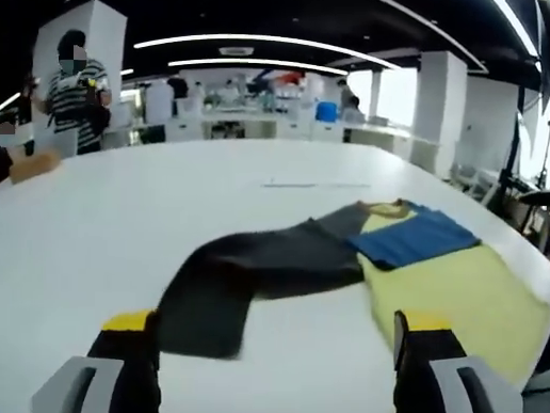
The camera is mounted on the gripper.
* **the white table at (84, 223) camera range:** 34cm.
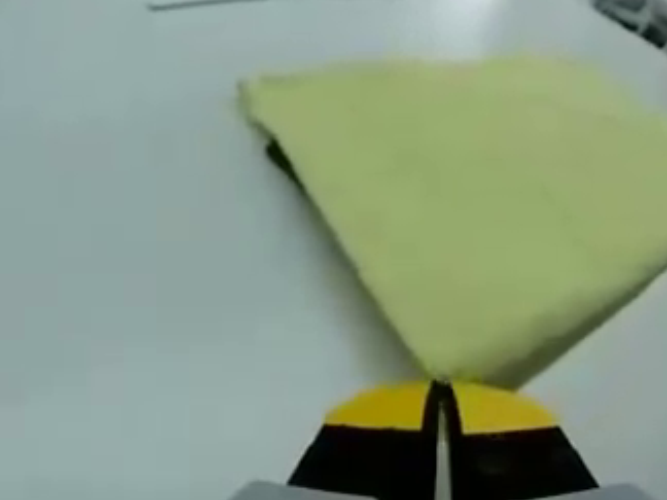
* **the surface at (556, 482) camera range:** 7cm.
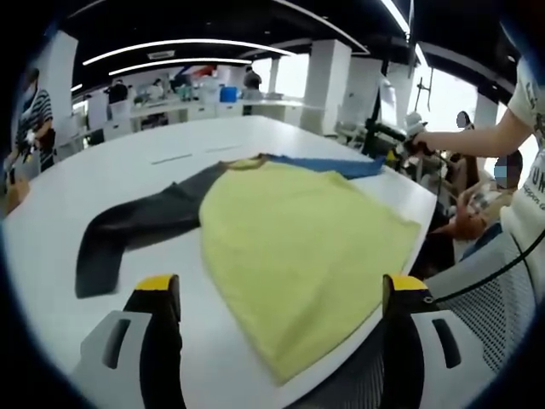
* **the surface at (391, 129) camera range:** 63cm.
